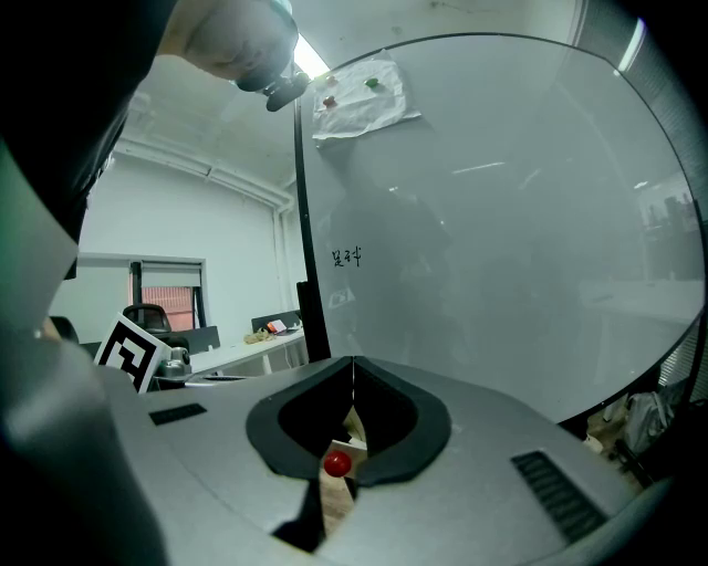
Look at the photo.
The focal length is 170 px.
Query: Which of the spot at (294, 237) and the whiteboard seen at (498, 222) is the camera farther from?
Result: spot at (294, 237)
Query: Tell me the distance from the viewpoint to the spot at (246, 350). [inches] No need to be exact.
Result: 54
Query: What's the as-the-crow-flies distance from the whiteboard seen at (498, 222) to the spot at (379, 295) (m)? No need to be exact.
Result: 0.18
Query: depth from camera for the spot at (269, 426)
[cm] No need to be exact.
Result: 4
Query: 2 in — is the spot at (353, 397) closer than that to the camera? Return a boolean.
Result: false
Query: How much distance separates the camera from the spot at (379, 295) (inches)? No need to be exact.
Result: 9
